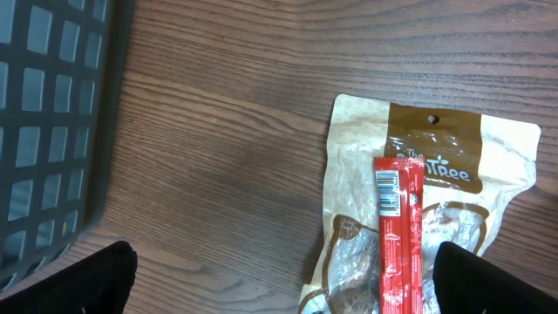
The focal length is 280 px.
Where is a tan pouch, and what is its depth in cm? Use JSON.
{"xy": [477, 147], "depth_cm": 21.1}
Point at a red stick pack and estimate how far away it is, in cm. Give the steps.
Location: (399, 171)
Edge pixels: (380, 235), (420, 235)
Size in pixels = 420 - 380 = 40 px
Actual size ≈ 2.8 cm
Depth = focal length · actual size / size in pixels = 280 · 2.8 / 40 = 19.6 cm
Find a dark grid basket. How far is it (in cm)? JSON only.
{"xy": [63, 35], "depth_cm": 18.6}
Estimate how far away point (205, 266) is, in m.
0.274
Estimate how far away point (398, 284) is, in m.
0.206
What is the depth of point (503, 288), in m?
0.060
